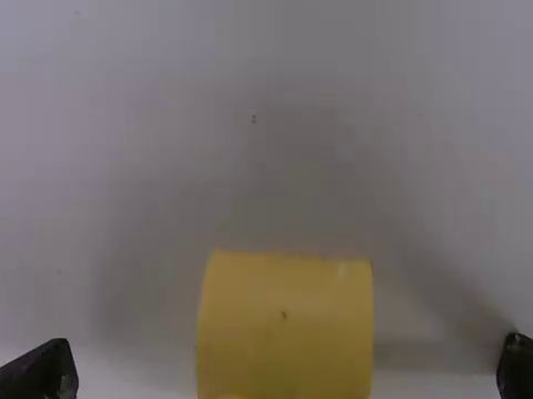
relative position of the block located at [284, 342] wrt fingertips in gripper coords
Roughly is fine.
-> left by 1 millimeter, up by 17 millimeters, back by 12 millimeters
